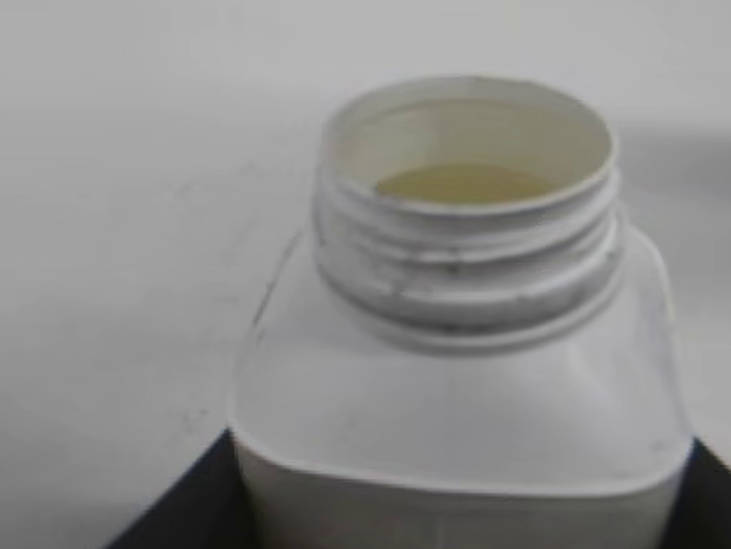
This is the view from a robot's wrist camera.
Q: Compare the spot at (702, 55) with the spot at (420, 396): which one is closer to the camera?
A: spot at (420, 396)
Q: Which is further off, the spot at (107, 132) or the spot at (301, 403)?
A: spot at (107, 132)
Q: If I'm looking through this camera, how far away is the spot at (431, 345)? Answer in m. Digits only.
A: 0.098
